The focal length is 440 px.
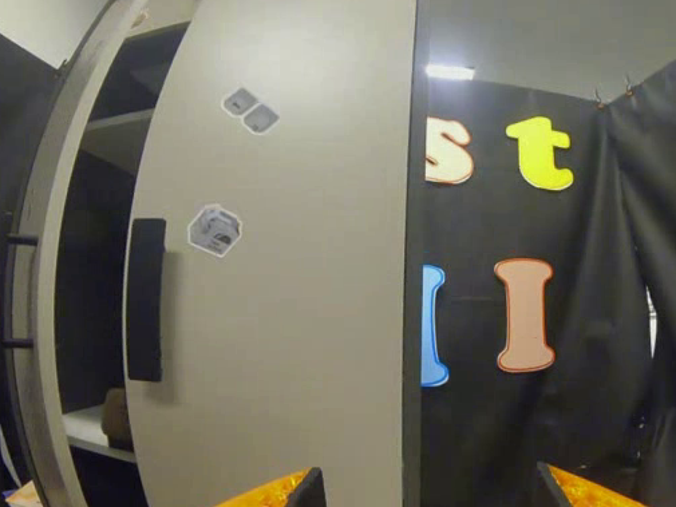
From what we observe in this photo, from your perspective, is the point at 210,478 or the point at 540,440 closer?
the point at 210,478

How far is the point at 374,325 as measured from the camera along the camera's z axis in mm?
352

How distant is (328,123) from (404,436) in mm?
324

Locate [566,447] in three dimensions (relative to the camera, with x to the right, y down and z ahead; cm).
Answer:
(53.7, 53.3, 82.2)

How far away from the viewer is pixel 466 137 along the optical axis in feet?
3.35

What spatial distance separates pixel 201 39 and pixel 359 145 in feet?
0.71

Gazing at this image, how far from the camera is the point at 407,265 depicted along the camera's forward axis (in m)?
0.36

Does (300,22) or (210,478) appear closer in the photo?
(210,478)

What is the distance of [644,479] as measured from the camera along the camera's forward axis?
2.222 ft

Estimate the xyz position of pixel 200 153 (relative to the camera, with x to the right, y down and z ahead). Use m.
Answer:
(-0.123, -0.099, 0.352)

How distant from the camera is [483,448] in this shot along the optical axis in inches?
33.21

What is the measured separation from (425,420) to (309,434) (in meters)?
0.61

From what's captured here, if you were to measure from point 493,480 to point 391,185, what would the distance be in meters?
0.88

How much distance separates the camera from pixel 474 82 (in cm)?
110.4

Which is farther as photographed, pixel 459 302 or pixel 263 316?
pixel 459 302

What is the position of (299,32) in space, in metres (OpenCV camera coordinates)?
(-0.052, -0.255, 0.384)

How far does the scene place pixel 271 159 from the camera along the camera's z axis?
1.179 ft

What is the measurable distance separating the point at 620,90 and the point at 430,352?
1.10 m

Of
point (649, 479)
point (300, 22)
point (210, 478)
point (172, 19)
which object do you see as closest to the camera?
point (210, 478)

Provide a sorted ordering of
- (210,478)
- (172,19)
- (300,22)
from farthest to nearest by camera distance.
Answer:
(172,19), (300,22), (210,478)

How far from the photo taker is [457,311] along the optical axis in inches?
35.21

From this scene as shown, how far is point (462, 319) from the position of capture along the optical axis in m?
0.89

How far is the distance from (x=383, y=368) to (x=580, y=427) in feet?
2.66
